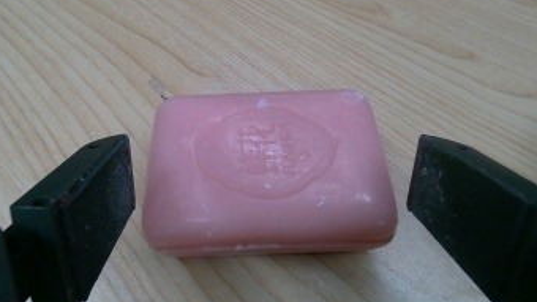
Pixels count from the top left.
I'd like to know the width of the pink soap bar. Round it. approx. 5 cm
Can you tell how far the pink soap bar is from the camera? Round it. approx. 10 cm
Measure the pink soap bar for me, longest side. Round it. approx. 7 cm
